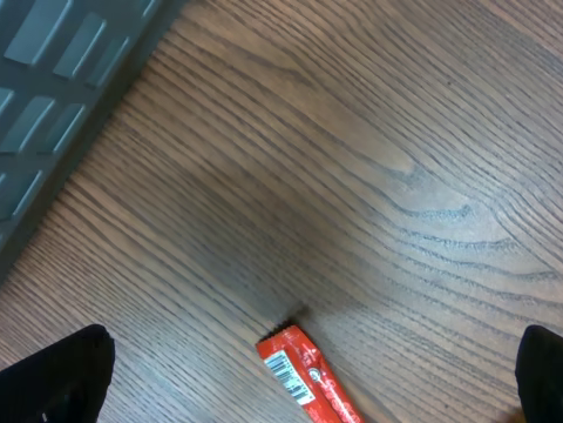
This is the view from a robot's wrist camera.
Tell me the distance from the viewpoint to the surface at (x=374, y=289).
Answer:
approximately 22.0 cm
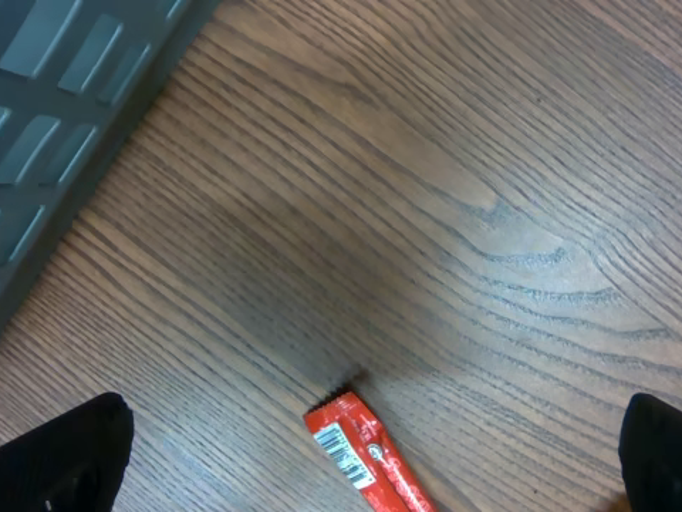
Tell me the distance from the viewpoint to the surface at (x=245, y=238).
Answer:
approximately 22.3 cm
